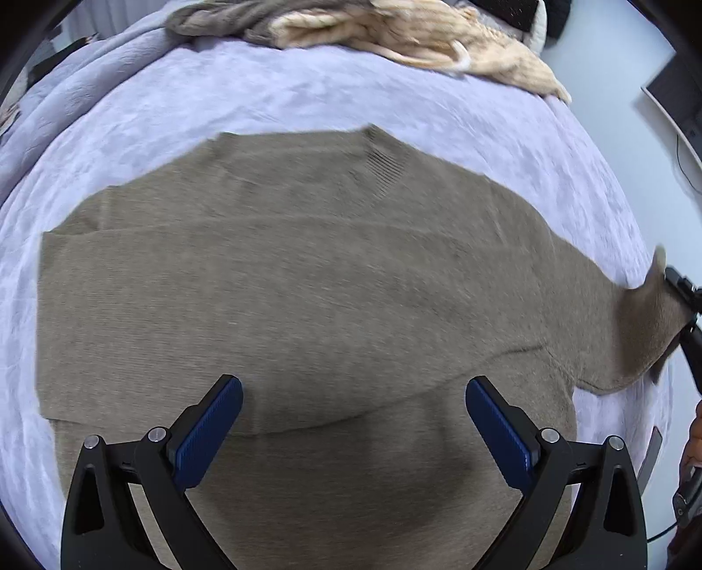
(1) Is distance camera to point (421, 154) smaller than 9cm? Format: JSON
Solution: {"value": false}
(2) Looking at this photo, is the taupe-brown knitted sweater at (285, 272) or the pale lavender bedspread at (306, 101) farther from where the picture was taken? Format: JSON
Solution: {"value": "pale lavender bedspread"}
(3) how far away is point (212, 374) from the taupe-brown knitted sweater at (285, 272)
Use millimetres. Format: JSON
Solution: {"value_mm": 74}
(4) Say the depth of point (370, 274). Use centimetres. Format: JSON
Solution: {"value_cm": 16.6}
